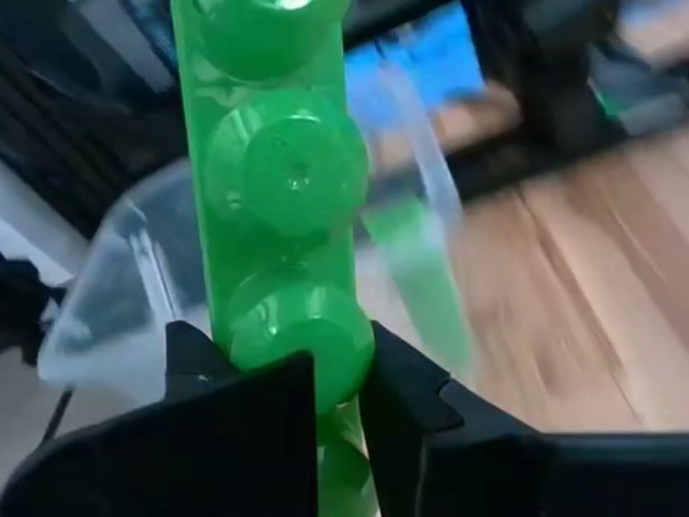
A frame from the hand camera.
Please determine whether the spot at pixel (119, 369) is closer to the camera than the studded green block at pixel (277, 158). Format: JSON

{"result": false}

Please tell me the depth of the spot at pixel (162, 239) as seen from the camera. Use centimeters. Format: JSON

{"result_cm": 40.2}

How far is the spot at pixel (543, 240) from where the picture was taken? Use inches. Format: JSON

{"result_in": 14.1}

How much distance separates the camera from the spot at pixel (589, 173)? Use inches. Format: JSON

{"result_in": 15.1}

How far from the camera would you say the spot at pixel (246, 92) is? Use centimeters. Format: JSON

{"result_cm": 8.5}

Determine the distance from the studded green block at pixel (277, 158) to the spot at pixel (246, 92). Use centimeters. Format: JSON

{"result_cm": 1.7}

